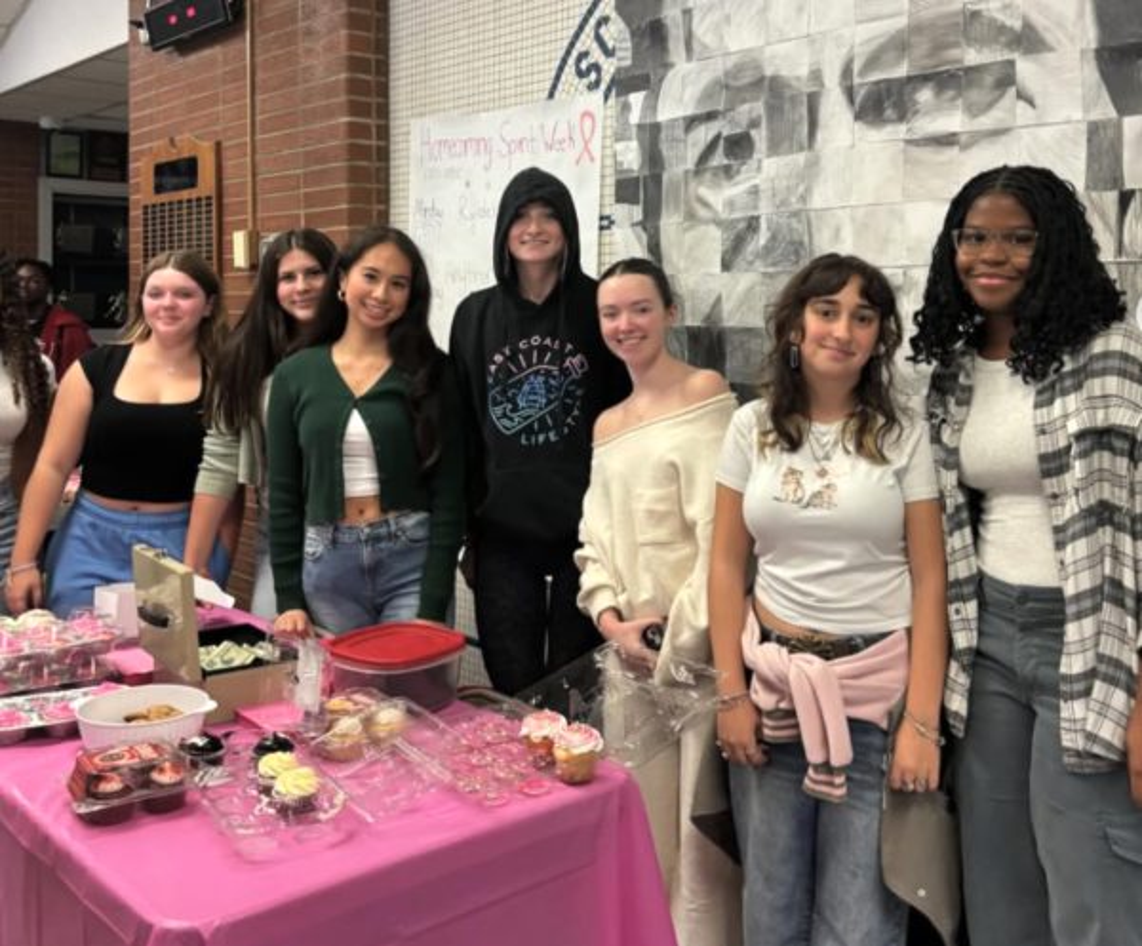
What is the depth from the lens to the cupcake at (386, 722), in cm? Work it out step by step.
Edge pixels: (364, 722), (409, 722)
Actual span parallel to the image plane ≈ 6.4 cm
Span in pixels = 409 - 364 = 45 px
Focal length ≈ 1130 px
Depth = focal length * actual span / span in pixels = 1130 * 6.4 / 45 = 160.7 cm
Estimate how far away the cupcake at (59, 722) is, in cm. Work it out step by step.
Edge pixels: (43, 726), (77, 726)
Actual span parallel to the image plane ≈ 5.0 cm
Span in pixels = 77 - 43 = 34 px
Depth = focal length * actual span / span in pixels = 1130 * 5.0 / 34 = 166.2 cm
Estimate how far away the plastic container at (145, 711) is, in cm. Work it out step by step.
Edge pixels: (74, 715), (216, 708)
Actual span parallel to the image plane ≈ 19.7 cm
Span in pixels = sqrt((216 - 74)^2 + (715 - 708)^2) = 142 px
Depth = focal length * actual span / span in pixels = 1130 * 19.7 / 142 = 156.8 cm
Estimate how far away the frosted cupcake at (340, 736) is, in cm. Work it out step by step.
Edge pixels: (312, 744), (367, 744)
Actual span parallel to the image plane ≈ 7.6 cm
Span in pixels = 367 - 312 = 55 px
Depth = focal length * actual span / span in pixels = 1130 * 7.6 / 55 = 156.1 cm
